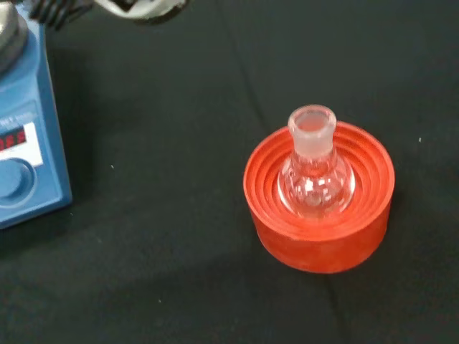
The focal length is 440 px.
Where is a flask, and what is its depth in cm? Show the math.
Location: (315, 168)
Edges: (279, 171), (339, 154)
Apparent size = sqrt((339 - 279)^2 + (171 - 154)^2) = 62 px
Physical size ≈ 4.1 cm
Distance = focal length * physical size / apparent size = 440 * 4.1 / 62 = 29.1 cm
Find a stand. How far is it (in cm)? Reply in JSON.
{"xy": [319, 218], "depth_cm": 27.6}
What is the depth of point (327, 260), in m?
0.28
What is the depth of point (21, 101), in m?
0.38
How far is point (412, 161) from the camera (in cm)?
33.1
